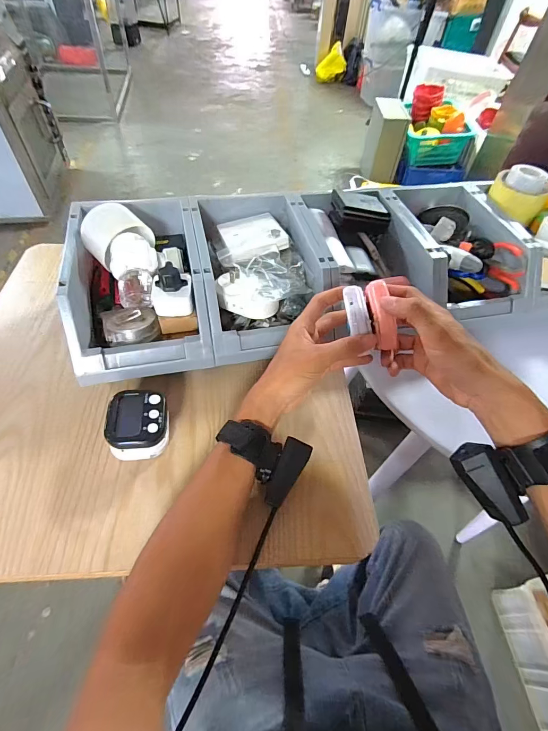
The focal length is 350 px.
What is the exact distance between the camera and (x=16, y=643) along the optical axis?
844 millimetres

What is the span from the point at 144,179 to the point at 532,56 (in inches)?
79.97

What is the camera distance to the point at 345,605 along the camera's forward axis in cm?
69.1

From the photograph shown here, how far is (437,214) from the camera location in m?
0.565

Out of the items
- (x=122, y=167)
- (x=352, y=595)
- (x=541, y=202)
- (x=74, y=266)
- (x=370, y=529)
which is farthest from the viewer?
(x=122, y=167)

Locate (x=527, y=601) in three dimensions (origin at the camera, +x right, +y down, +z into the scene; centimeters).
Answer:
(60.2, 56.1, 83.7)

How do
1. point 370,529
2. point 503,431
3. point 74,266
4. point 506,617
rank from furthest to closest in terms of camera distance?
point 506,617 → point 74,266 → point 370,529 → point 503,431

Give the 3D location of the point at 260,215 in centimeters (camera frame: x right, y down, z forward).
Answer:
(-2.0, -23.3, 54.8)

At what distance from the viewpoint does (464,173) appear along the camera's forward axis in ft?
6.912

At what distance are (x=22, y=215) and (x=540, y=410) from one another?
2.167 meters

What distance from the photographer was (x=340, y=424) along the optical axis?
1.432 feet

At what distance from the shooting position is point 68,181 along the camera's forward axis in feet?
6.339

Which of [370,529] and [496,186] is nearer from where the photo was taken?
[370,529]

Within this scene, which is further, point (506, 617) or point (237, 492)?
point (506, 617)

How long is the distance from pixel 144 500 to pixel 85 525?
58mm

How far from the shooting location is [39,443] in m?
0.390

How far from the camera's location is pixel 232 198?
527 mm

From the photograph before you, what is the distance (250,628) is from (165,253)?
1.779 feet

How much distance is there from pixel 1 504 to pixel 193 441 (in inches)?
7.63

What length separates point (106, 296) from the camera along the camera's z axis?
1.522ft

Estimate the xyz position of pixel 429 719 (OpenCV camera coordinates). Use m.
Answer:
(0.190, 0.433, 0.431)

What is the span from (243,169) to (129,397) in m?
2.353

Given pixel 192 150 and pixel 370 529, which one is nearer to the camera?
pixel 370 529
